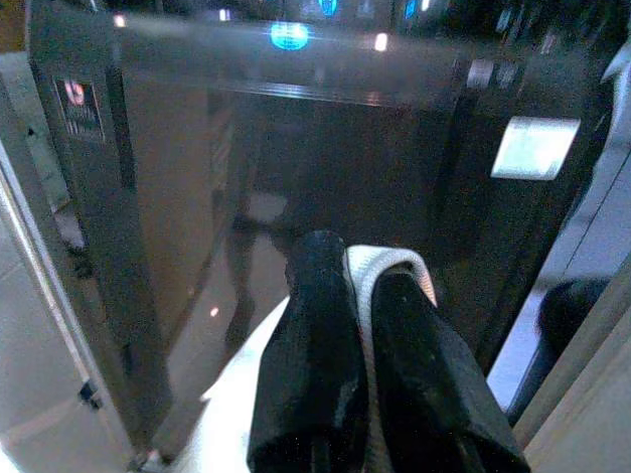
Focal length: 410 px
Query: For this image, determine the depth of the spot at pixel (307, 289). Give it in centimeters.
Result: About 7 centimeters
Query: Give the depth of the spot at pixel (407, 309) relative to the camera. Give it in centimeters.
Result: About 7 centimeters
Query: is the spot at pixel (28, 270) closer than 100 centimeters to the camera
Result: Yes
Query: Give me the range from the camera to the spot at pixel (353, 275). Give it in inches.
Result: About 3 inches
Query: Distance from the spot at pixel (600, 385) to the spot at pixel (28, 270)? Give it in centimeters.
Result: About 59 centimeters
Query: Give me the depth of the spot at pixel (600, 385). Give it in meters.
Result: About 0.39 meters
